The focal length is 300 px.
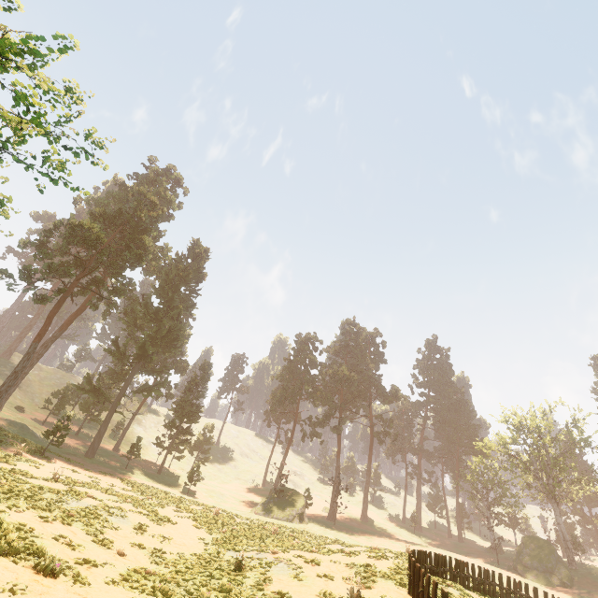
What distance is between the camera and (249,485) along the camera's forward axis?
59750 mm

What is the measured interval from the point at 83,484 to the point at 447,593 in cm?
2225

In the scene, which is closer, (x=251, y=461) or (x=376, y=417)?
(x=376, y=417)

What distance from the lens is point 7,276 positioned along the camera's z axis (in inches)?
1009

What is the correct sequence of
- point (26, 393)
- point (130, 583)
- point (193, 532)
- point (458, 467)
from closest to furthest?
point (130, 583) → point (193, 532) → point (26, 393) → point (458, 467)

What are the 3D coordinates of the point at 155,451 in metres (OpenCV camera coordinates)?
(-28.11, 29.94, 58.59)

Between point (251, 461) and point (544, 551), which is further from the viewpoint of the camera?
point (251, 461)

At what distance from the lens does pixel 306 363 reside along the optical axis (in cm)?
5516

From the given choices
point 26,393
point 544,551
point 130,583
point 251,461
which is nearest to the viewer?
point 130,583

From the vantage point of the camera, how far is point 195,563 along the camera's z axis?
1353 cm

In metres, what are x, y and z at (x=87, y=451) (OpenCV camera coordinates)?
(-24.13, 17.42, 34.09)

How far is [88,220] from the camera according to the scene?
30.3 meters

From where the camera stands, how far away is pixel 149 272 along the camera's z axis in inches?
1837

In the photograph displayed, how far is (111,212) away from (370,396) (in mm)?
55025

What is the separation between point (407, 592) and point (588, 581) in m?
47.9

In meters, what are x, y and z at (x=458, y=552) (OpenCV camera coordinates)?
(26.69, 42.50, 50.09)

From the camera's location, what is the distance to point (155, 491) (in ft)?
94.2

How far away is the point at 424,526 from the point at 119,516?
71.7 metres

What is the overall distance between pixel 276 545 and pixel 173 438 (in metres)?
29.5

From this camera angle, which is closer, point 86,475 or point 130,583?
point 130,583

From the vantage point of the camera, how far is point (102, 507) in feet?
53.4

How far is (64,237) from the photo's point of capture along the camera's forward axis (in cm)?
3033

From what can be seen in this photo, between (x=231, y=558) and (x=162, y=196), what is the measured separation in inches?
1824
